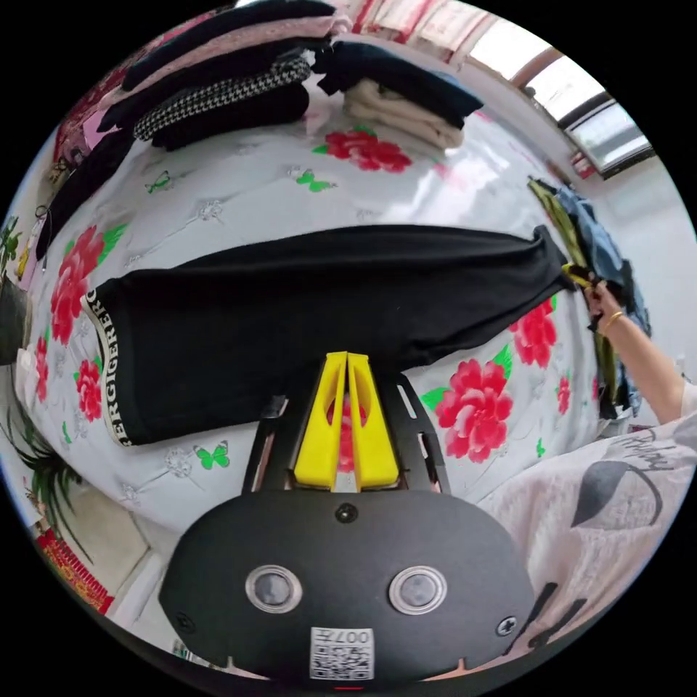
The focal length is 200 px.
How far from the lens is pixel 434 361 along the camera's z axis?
0.247 meters

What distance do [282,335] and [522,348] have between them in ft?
1.287

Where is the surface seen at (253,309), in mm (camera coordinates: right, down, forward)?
(-105, -48, 203)

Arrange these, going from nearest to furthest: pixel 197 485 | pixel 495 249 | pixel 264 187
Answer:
pixel 197 485 < pixel 264 187 < pixel 495 249

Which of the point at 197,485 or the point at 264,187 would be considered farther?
the point at 264,187

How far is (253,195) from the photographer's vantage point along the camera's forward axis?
22.6cm

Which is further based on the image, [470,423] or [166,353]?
[470,423]

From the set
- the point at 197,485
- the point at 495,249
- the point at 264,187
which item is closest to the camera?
the point at 197,485

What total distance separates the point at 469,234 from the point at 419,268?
16.1 centimetres

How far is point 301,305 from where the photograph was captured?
8.46 inches

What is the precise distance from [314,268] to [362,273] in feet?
0.186

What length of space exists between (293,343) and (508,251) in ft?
1.400

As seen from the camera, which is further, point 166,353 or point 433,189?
point 433,189

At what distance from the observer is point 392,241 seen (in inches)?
9.86

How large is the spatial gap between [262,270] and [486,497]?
46.7 centimetres

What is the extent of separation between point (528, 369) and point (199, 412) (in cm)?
51.0

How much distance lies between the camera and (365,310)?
0.228 m

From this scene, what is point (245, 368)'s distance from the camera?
0.195 meters

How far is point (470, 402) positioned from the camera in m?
0.257

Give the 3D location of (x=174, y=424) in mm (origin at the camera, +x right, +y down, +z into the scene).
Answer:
(-198, 79, 172)

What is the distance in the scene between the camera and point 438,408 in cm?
24.6

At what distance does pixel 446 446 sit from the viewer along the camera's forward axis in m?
0.241

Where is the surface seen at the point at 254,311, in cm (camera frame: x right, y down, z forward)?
(-10.3, -4.6, 20.3)
